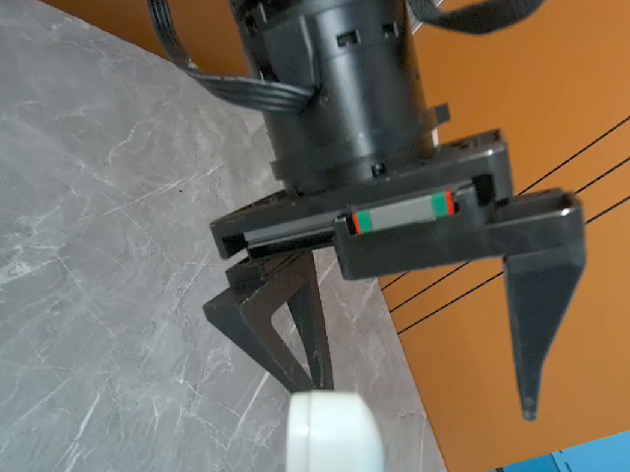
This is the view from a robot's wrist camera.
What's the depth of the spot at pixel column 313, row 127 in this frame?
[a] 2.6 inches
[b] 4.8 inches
b
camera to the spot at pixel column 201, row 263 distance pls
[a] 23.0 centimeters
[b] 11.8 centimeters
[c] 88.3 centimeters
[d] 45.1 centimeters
d
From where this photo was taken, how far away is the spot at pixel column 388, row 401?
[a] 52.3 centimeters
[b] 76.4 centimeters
a
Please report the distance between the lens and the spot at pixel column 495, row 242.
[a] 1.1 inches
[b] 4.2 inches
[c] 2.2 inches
b
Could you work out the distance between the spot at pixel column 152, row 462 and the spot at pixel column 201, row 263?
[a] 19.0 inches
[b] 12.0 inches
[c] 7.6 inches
c
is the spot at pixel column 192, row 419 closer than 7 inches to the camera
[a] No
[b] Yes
a
